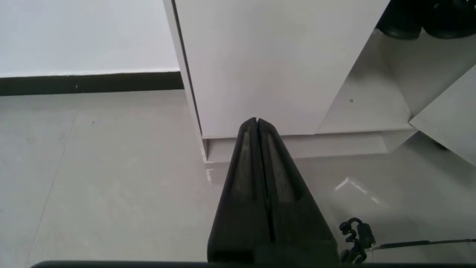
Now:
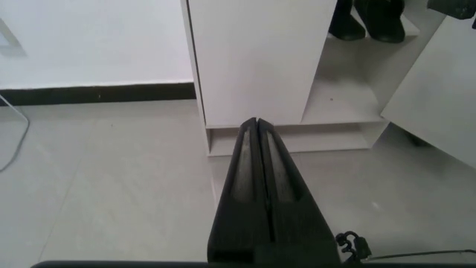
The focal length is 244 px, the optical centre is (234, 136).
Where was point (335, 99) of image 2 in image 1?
[357, 101]
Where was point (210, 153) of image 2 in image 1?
[207, 160]
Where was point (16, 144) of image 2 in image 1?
out of view
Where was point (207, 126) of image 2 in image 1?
[203, 136]
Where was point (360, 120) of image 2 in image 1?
[385, 129]
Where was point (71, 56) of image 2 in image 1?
[34, 40]
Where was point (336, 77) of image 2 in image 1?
[359, 71]
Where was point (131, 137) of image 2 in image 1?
[115, 137]
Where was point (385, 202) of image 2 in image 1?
[404, 219]
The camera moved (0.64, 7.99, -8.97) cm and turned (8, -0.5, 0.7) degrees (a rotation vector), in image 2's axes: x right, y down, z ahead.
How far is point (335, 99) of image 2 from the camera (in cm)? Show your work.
In image 1: (357, 101)
Lens distortion: small
Corrected for the turn = (357, 101) rotated by (-8, 0.5, -0.7) degrees = (358, 134)
Disparity in y = 134 - 99 = 35 px
Pixels from centre = 134 - 136 = -2 px
Depth = (focal length * move down - pixels from centre * move ahead) / disparity = (244 * 7.99 - (-2) * (-8.97)) / 35 = (1949.56 - 17.94) / 35 = 1931.62 / 35 = 55.2 cm
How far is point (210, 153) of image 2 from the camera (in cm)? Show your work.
In image 1: (207, 160)
Lens distortion: small
Corrected for the turn = (207, 160) rotated by (-8, 0.5, -0.7) degrees = (209, 195)
Disparity in y = 195 - 153 = 42 px
Pixels from centre = 195 - 136 = 59 px
Depth = (focal length * move down - pixels from centre * move ahead) / disparity = (244 * 7.99 - 59 * (-8.97)) / 42 = (1949.56 - (-529.23)) / 42 = 2478.79 / 42 = 59.0 cm
